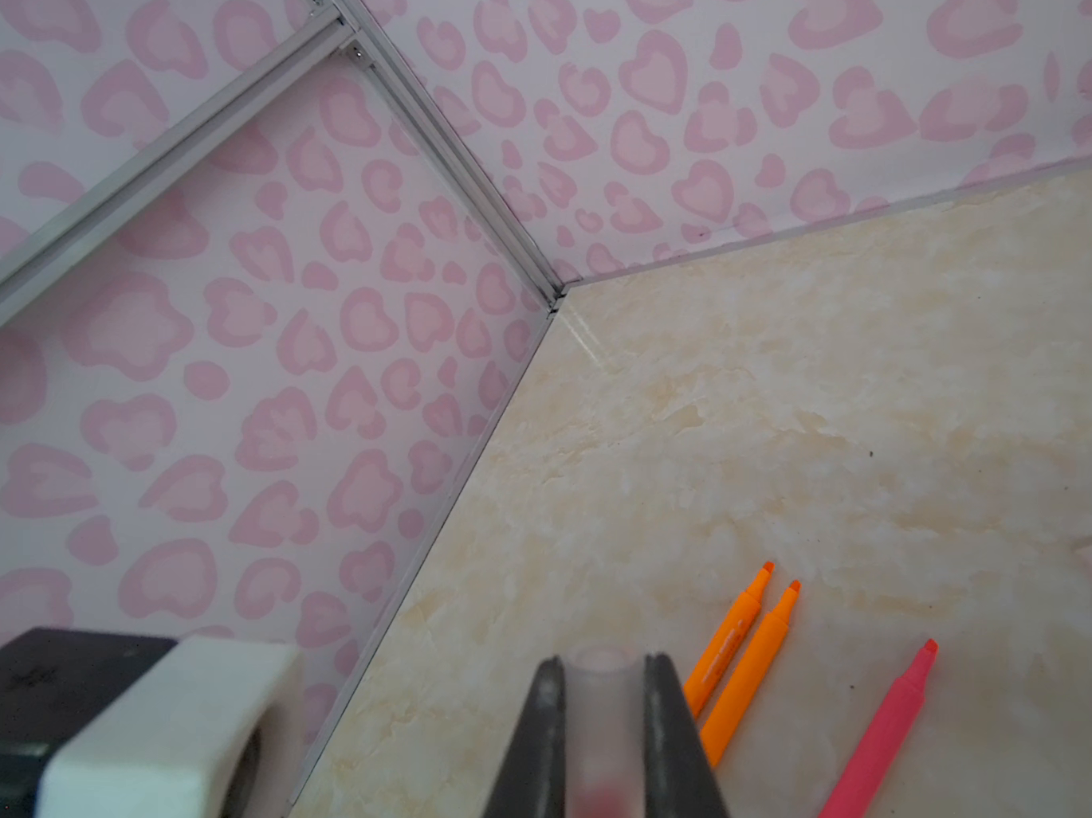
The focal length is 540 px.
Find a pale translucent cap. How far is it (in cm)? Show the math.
Position in the image: (599, 740)
Edges: (565, 753), (643, 753)
Size in the image = 643 - 565 = 78 px
True size ≈ 1.0 cm
Distance = focal length · true size / size in the image = 540 · 1.0 / 78 = 6.9 cm
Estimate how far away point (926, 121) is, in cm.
47.5
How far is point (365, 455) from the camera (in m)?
0.62
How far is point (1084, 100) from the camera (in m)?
0.42
